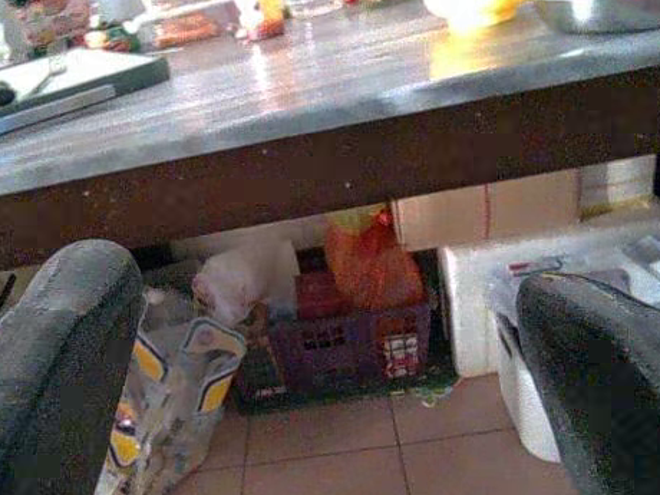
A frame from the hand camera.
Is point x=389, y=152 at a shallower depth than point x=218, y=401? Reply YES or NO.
YES
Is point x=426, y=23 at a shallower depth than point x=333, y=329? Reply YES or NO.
YES
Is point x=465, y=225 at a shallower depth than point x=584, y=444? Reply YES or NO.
NO
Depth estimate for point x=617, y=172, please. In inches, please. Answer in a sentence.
Point x=617, y=172 appears at a camera distance of 39.6in.
